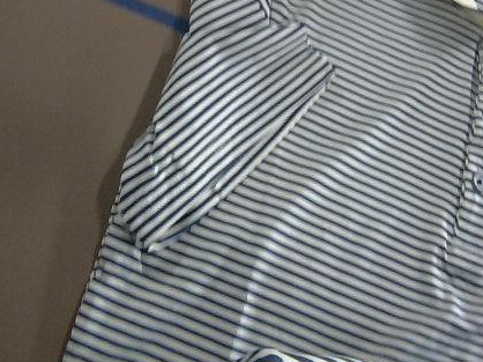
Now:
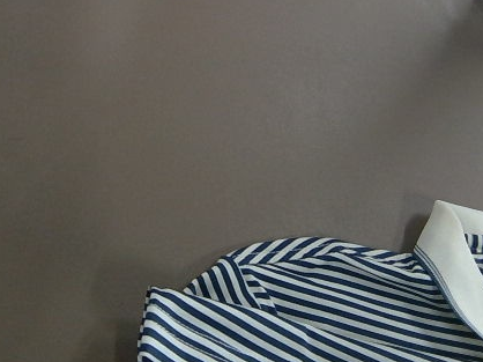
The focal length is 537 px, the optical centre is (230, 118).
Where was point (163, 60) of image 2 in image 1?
out of view
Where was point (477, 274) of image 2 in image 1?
out of view
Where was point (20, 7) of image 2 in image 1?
out of view
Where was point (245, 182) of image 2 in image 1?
out of view
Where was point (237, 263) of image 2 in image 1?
out of view
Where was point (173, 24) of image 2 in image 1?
out of view
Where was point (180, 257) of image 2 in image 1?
out of view
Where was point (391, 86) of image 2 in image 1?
out of view
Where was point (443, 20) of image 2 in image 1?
out of view
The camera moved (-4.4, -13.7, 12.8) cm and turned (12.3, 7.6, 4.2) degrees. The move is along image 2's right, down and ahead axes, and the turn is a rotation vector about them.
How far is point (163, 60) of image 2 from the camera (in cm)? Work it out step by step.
Match in image 1: out of view, so can't triangulate
Depth ≈ 33.4 cm
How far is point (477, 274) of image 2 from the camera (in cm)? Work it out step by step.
Match in image 1: out of view, so can't triangulate
Depth ≈ 31.2 cm
